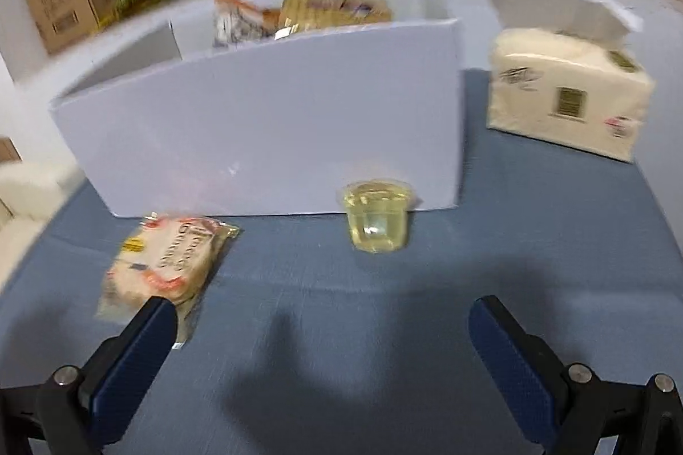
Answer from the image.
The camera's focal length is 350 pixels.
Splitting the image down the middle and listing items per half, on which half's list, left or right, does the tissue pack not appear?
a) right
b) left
b)
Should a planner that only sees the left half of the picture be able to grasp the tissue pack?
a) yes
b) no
b)
